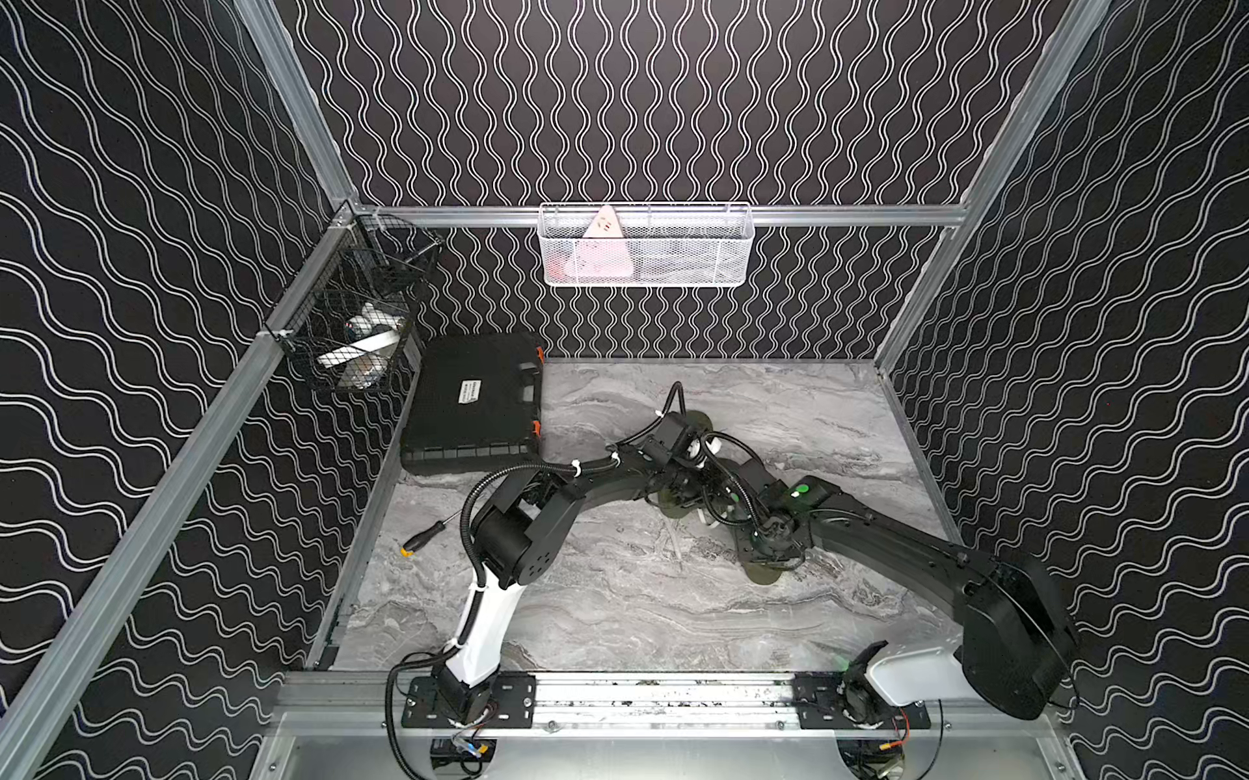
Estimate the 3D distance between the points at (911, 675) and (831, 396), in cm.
70.5
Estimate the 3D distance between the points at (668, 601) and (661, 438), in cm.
30.4
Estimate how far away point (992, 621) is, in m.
0.416
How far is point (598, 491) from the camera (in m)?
0.626
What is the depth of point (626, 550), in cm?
92.2
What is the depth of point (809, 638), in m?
0.821
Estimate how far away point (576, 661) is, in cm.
80.2
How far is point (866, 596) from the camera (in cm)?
86.7
